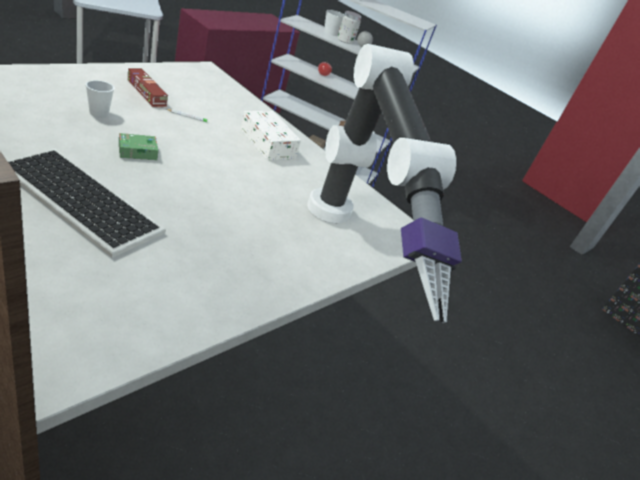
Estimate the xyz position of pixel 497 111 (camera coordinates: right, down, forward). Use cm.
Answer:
(159.4, -115.4, 471.8)

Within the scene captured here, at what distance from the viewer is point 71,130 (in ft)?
4.23

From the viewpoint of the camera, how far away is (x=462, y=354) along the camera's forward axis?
2060mm

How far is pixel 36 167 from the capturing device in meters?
1.11

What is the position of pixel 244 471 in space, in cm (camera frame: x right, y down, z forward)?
(-20.8, 63.6, 144.4)

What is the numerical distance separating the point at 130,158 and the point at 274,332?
2.828 ft

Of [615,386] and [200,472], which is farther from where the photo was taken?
[615,386]

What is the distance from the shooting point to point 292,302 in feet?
3.36

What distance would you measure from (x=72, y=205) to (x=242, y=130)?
24.01 inches

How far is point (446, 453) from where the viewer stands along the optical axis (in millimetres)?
1673

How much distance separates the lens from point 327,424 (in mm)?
1637

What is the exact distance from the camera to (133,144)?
4.135 ft

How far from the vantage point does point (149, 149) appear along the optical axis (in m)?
1.26

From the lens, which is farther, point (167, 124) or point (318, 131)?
point (318, 131)

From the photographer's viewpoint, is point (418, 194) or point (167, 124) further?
point (167, 124)

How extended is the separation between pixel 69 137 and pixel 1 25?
2678 millimetres

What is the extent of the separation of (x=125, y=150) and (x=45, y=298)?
0.49 meters
